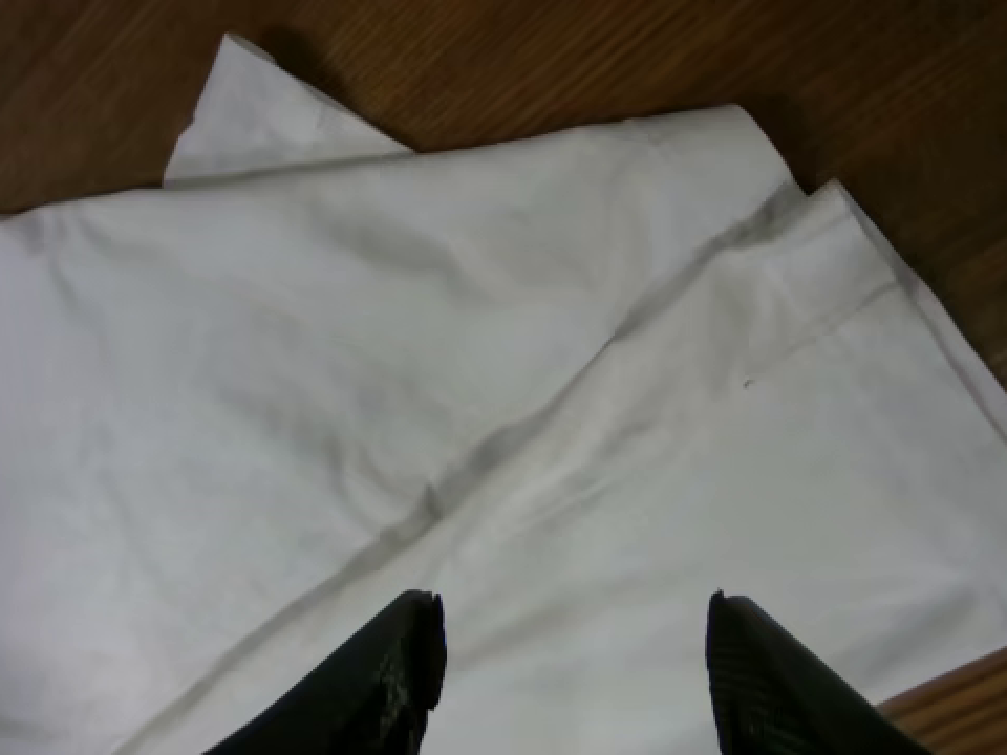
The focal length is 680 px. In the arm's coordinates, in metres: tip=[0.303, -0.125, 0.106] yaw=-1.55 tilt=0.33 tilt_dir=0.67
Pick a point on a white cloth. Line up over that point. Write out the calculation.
White cloth: pixel (554, 376)
Spot straight below the gripper: (653, 426)
Error right in the image ≈ -0.032 m
Error up in the image ≈ 0.015 m
Image right, in the arm's axes = (cos(yaw), sin(yaw)) = (cos(-1.55), sin(-1.55)) = (0.021, -1.000)
Image up, in the arm's axes = (-sin(yaw), cos(yaw)) = (1.000, 0.021)
Move = error right · image right + error up · image up = -0.032 · (0.021, -1.000) + 0.015 · (1.000, 0.021) = (0.014, 0.032) m
Target = tip + move = (0.303, -0.125) + (0.014, 0.032) = (0.317, -0.093) m
Distance to move = √(0.014² + 0.032²) = 0.035 m
Already lined up (within 0.02 m)? 0.035 ≥ 0.02, so no
